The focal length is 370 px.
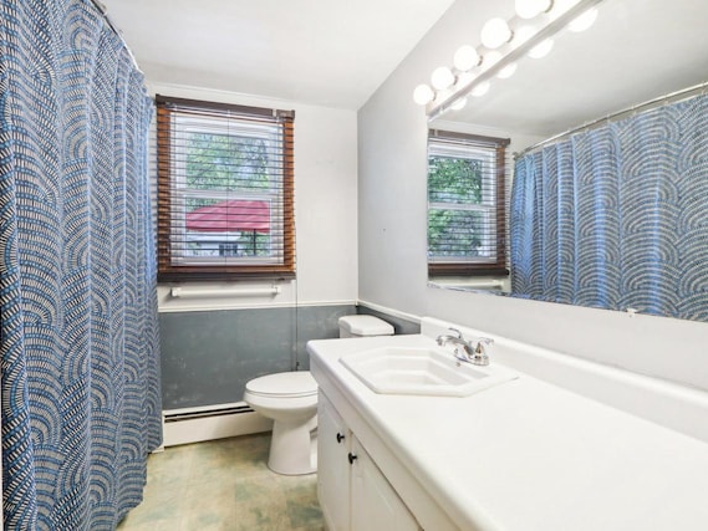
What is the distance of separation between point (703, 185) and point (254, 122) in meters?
2.23

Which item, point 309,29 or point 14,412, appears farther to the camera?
point 309,29

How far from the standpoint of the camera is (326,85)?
220 cm

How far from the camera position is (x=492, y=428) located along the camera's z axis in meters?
0.78

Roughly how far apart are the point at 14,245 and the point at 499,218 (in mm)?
1416

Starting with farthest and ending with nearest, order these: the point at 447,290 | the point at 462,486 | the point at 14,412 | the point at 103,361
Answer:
1. the point at 447,290
2. the point at 103,361
3. the point at 14,412
4. the point at 462,486

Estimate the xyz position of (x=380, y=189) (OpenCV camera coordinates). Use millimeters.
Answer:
(157, -455, 2228)

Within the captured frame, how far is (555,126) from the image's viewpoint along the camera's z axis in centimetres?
113

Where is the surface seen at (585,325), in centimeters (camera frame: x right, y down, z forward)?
(64, 17, 103)

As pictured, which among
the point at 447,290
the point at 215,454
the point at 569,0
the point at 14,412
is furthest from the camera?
the point at 215,454

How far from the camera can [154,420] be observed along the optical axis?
2.01 metres

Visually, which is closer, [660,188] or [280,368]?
[660,188]

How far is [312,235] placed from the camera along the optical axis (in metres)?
2.50

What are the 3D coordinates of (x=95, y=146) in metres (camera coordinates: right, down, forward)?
(-0.93, -0.43, 1.35)

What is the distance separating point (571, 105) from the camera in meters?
1.08

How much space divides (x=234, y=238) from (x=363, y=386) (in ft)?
5.32

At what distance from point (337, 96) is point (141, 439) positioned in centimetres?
215

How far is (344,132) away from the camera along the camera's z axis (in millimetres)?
2557

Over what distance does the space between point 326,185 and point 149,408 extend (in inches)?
65.3

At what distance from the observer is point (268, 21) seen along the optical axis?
1638 mm

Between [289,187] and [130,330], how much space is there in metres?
1.26

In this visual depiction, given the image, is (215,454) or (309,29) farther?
(215,454)

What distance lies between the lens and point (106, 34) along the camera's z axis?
4.61 feet
